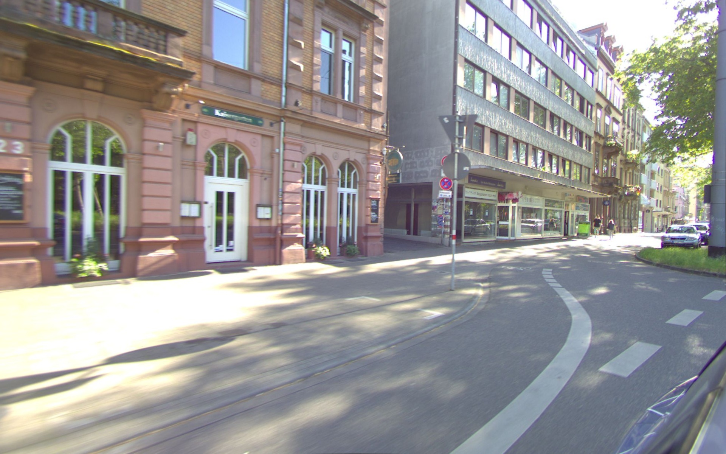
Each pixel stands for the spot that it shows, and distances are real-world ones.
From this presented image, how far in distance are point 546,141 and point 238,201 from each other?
22.6 m

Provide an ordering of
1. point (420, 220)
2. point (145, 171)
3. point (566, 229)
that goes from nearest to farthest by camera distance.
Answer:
point (145, 171) < point (420, 220) < point (566, 229)

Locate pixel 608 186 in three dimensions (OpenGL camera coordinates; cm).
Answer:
(2472, 346, -3705)

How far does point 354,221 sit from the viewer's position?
14.0 meters

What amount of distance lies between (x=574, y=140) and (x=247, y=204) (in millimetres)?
28364

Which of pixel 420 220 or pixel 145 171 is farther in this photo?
pixel 420 220

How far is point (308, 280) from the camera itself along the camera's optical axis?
27.3 feet

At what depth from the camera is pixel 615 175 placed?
120 feet

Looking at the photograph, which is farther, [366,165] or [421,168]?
[421,168]

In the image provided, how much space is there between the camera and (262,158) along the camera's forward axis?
424 inches

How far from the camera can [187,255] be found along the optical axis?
364 inches

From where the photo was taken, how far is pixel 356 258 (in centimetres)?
1214

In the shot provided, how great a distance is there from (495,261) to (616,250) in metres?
9.88

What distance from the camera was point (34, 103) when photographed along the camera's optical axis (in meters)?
7.20

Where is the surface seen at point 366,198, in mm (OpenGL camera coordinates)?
(295, 850, -13591)

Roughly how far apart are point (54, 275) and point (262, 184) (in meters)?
5.15

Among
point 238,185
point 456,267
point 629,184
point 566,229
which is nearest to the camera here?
point 238,185

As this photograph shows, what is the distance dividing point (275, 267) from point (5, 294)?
5.17 m

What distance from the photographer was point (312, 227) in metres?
13.7

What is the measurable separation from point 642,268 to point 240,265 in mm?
12093

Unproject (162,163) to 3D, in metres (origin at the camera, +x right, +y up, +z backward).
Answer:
(-4.54, 1.32, -8.70)

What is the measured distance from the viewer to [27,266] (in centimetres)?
702

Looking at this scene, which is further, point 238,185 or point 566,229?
point 566,229
